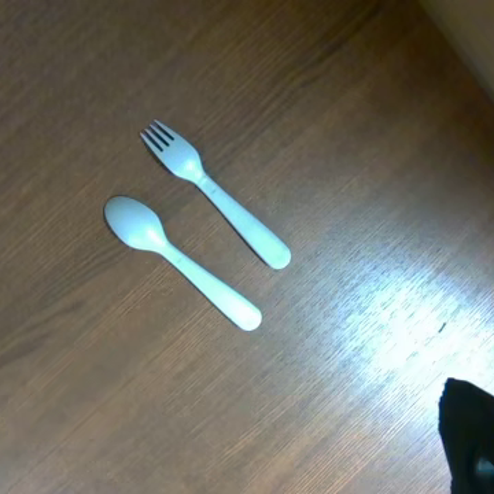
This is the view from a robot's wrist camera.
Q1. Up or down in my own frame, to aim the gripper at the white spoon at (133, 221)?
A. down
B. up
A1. A

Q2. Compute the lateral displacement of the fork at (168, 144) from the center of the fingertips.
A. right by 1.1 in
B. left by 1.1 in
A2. B

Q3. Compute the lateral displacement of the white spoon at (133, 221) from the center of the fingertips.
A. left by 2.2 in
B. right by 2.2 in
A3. A

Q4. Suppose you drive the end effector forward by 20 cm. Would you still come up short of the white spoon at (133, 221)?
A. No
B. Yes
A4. B

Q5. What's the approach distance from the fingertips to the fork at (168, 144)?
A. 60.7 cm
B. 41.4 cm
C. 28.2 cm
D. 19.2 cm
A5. C

